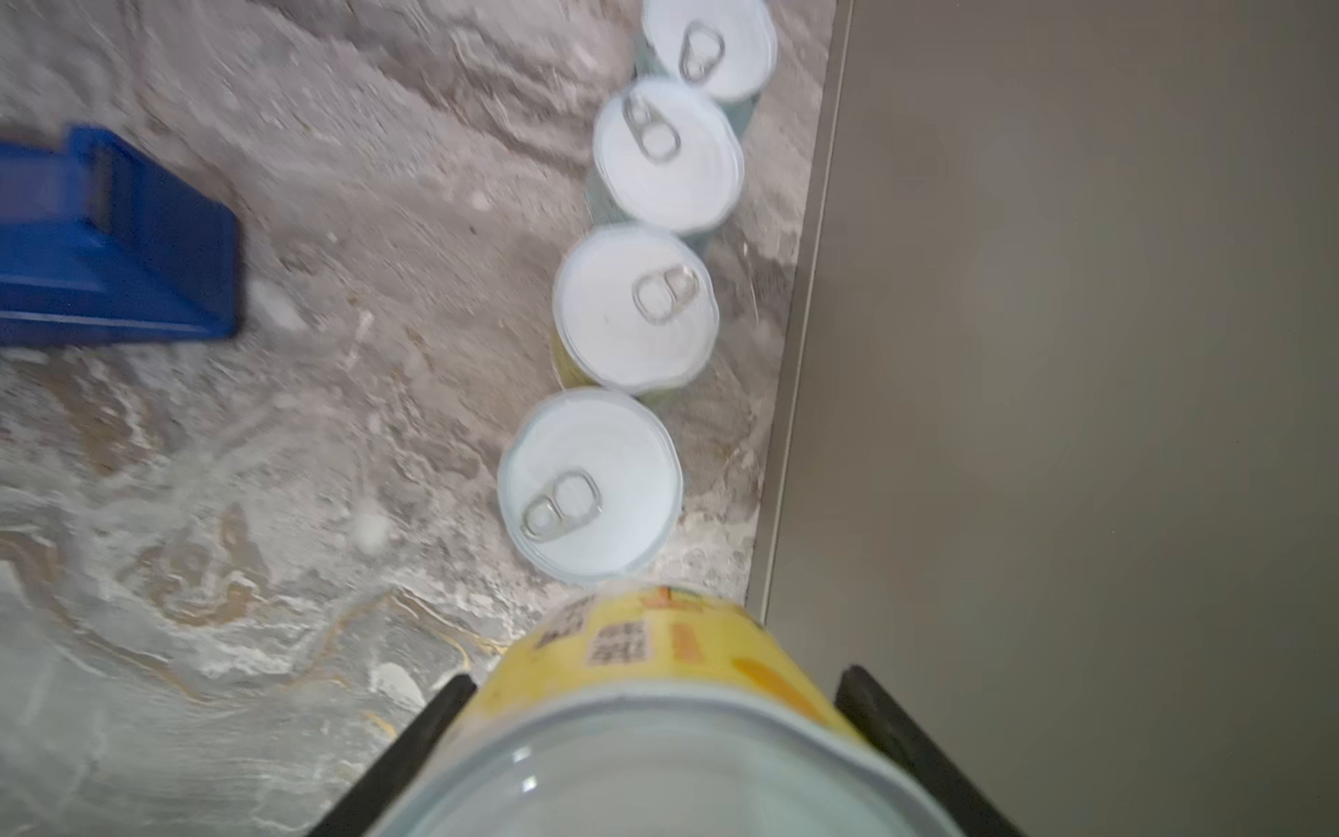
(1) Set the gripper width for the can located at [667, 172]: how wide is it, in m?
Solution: 0.074
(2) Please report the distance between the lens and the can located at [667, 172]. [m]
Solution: 0.225
